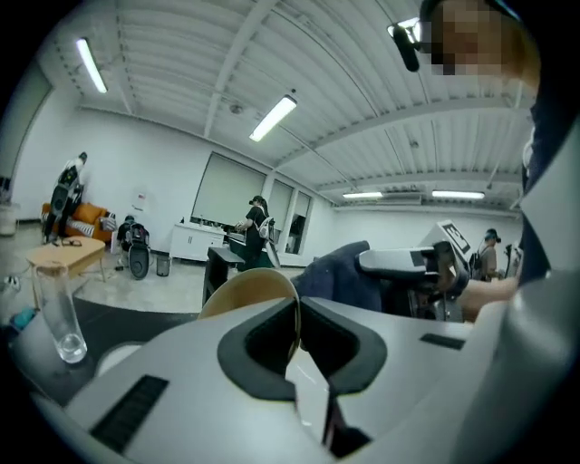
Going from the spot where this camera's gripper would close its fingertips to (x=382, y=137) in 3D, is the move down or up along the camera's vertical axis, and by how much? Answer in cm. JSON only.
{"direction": "up", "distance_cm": 162.0}

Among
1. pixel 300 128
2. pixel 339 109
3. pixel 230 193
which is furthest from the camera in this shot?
pixel 230 193

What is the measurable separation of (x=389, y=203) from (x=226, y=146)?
468.9 cm

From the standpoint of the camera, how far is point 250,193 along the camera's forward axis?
3.599 m

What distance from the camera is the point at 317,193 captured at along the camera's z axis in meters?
4.805

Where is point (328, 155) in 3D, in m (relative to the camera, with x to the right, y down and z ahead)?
(0.796, -1.675, 2.744)

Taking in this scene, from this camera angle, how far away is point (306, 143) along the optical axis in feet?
7.715

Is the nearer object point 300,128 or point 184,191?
point 300,128

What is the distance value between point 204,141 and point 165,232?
7.493 feet

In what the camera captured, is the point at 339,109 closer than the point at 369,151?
Yes

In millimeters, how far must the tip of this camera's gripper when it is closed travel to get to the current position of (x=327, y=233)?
5393

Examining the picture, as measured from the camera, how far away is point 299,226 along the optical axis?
4779 millimetres

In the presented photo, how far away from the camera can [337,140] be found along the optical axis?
6.701 feet

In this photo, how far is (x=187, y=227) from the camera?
7.265 ft

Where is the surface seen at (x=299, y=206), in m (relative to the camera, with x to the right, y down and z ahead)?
(0.247, -0.862, 4.629)

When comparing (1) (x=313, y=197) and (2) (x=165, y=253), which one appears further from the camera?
(1) (x=313, y=197)

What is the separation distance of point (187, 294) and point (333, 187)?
14.070ft

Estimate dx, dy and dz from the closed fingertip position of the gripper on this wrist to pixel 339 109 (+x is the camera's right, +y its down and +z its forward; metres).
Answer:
(0.673, -1.825, 1.427)

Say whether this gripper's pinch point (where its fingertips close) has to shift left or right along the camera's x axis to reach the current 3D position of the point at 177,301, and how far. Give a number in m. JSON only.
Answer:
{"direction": "left", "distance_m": 1.329}

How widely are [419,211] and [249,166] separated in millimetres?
5099

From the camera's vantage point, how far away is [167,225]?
2.357 meters

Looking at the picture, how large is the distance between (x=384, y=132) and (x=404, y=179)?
139.5 cm

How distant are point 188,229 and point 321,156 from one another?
298.1 cm

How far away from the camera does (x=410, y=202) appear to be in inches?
119.79

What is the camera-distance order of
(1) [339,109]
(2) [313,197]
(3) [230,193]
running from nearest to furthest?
1. (1) [339,109]
2. (3) [230,193]
3. (2) [313,197]

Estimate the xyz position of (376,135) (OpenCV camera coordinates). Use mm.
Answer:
(1393, -1590, 1785)

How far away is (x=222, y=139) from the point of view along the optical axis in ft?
8.716
